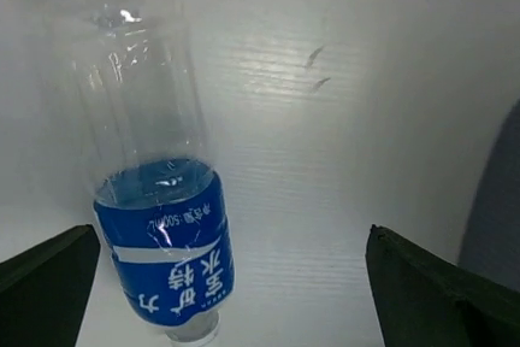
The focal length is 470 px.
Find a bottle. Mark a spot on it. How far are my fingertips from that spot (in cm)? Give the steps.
Where the fingertips would meet: at (227, 235), depth ≈ 14.9 cm
Bottle: at (117, 31), depth ≈ 24.9 cm
Ahead = object depth - fingertip depth = 24.9 - 14.9 = 10.0 cm
Right of the fingertips ≈ -6.3 cm
Down from the fingertips ≈ -9.5 cm
Total distance = √(ahead² + right² + down²) = √(10.0² + (-6.3)² + (-9.5)²) = 15.2 cm
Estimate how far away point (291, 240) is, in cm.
30.6
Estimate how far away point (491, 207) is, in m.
0.308
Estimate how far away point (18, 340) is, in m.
0.101
